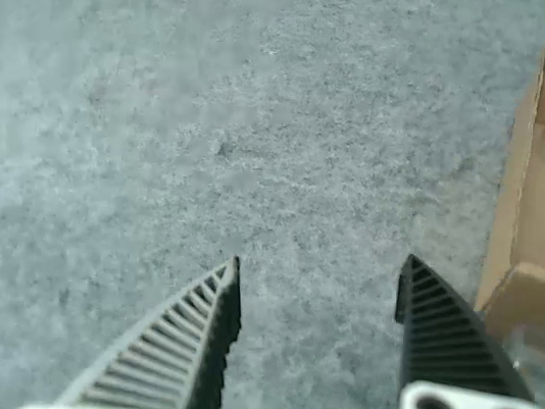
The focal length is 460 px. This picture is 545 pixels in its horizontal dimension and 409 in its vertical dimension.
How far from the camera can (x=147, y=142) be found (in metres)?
0.30

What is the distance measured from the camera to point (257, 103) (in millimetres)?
323

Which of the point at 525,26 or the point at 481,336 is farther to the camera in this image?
the point at 525,26

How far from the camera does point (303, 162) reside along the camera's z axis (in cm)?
29.1

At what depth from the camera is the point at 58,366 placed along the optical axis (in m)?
0.22

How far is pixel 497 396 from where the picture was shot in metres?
0.08

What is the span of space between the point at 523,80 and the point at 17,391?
14.36 inches

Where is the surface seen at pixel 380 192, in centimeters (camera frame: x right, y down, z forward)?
(6.5, -0.7, 27.5)

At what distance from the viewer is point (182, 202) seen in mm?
278

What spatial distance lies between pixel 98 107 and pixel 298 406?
0.777ft

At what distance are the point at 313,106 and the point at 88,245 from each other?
0.559 feet

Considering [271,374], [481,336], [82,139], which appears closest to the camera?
[481,336]

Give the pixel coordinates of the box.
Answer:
(522, 199)

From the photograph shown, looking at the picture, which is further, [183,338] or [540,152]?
[540,152]

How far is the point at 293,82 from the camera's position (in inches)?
13.20

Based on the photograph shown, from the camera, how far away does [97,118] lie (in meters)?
0.32

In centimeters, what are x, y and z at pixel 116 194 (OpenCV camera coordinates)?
(-9.4, -0.6, 28.2)

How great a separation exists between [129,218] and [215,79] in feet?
0.42
